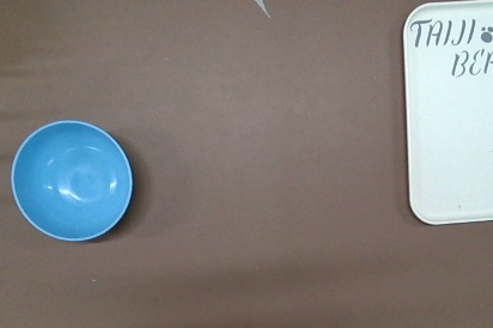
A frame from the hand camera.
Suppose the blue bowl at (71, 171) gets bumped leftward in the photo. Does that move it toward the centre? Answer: no
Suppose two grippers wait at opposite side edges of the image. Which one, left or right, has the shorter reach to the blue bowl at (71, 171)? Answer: left
